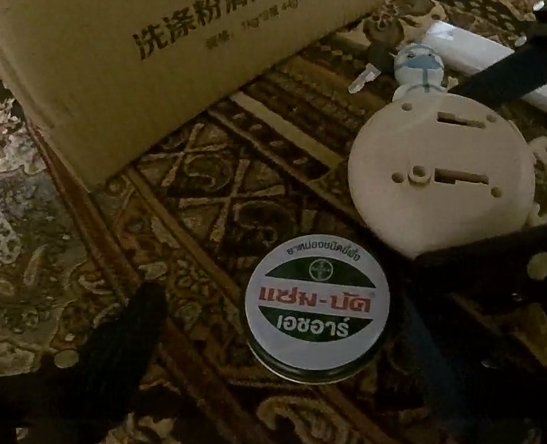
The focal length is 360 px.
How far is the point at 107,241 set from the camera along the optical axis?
0.482ft

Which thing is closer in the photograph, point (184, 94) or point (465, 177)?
point (465, 177)

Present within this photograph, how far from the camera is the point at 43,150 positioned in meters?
0.187

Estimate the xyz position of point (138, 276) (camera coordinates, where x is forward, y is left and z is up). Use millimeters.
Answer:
(136, 54, -23)

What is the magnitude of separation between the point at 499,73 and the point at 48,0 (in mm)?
170

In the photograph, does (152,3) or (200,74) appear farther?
(200,74)

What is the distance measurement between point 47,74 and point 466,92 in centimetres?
16.6

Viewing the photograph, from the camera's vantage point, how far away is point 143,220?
15.0 cm

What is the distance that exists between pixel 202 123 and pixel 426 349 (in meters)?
0.147

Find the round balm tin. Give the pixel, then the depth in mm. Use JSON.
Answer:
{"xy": [317, 311], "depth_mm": 103}

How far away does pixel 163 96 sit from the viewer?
0.495ft

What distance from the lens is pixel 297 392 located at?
0.107 meters

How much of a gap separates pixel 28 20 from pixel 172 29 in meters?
0.061

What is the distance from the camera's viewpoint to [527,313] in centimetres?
10.4

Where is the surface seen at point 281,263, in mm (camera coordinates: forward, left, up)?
(112, -2, -13)

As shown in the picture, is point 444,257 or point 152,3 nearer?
point 444,257

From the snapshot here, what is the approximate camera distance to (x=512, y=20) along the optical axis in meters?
0.201

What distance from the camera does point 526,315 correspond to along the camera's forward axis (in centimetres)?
10.4
